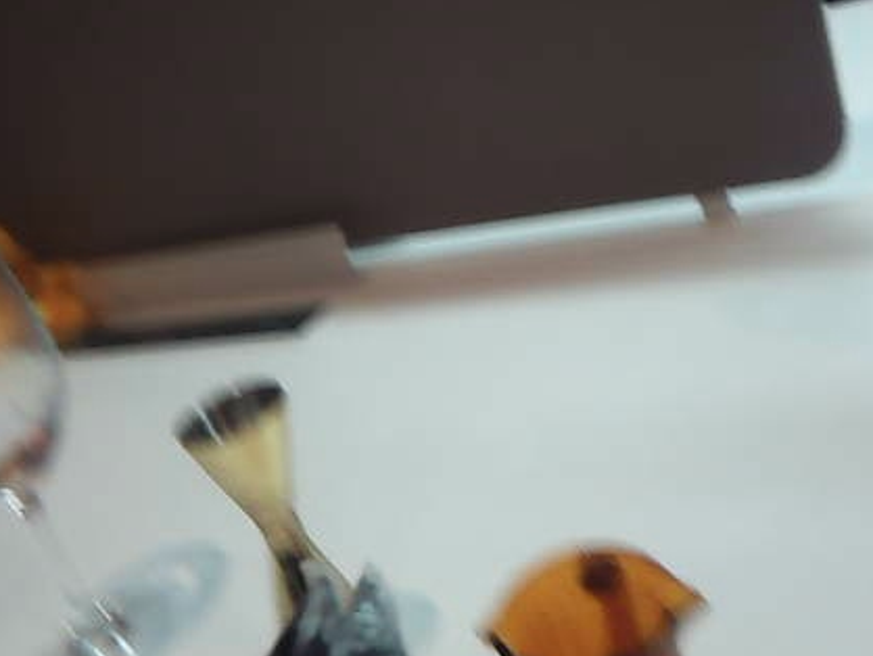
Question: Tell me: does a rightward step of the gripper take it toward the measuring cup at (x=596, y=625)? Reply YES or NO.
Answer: YES

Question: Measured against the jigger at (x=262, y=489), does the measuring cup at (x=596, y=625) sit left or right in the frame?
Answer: right

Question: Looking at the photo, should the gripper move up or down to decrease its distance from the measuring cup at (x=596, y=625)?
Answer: down

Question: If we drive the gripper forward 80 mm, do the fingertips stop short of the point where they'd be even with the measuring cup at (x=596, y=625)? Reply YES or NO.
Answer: YES

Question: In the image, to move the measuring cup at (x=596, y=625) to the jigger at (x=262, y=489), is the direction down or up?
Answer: up

